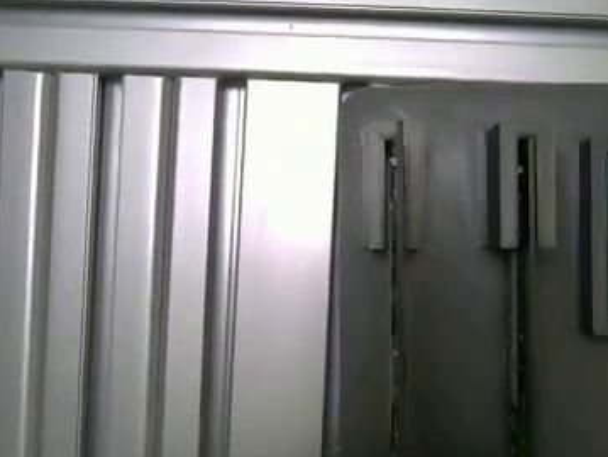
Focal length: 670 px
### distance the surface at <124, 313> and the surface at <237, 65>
Approximately 8.9 cm.

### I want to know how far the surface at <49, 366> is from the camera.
Approximately 22.3 cm.

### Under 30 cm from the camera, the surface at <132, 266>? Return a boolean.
True

